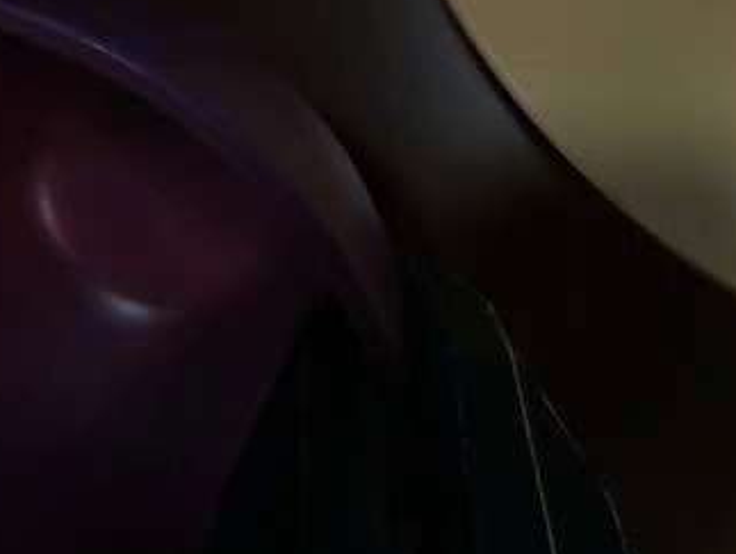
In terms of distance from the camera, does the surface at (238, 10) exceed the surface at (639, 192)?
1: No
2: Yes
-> 2
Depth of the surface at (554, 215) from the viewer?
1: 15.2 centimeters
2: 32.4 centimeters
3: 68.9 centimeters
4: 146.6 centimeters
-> 1
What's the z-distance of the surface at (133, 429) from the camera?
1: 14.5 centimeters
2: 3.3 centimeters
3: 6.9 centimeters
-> 1
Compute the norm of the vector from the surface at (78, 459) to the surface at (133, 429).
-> 0.9 centimeters
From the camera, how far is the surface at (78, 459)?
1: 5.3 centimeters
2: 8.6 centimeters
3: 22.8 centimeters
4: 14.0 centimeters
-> 4
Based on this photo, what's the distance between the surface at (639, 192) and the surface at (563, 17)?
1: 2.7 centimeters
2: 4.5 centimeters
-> 1
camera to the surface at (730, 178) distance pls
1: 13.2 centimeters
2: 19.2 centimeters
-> 1
